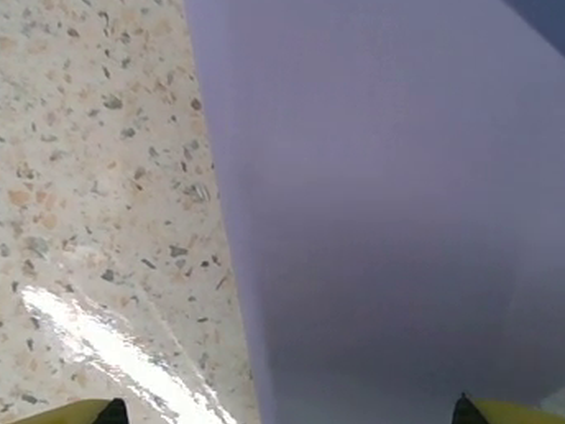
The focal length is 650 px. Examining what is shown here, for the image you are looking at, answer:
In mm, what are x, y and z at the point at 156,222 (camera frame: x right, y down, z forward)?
(-28, 2, 145)

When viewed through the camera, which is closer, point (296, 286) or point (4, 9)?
point (296, 286)

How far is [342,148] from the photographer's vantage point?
134mm

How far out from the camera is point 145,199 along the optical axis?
14.6cm

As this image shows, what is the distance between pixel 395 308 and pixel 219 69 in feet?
0.208

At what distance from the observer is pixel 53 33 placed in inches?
6.03

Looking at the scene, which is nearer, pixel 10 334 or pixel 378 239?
pixel 378 239

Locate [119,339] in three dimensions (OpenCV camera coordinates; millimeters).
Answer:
(-37, 29, 147)

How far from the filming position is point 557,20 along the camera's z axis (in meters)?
0.126

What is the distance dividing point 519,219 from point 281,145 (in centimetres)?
5.0

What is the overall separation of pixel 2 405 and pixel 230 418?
0.057 metres

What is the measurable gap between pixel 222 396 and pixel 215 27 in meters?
0.081

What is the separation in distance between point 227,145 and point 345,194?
28 mm

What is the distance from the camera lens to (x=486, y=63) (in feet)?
0.419

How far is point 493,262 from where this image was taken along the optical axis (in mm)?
127

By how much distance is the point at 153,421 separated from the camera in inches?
5.67

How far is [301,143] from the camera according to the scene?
0.136m

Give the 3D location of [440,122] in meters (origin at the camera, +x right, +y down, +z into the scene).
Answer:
(0.032, -0.018, 0.130)

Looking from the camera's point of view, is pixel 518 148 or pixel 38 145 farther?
pixel 38 145

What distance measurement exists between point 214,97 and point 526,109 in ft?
0.213

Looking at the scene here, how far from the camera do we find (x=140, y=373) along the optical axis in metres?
0.145
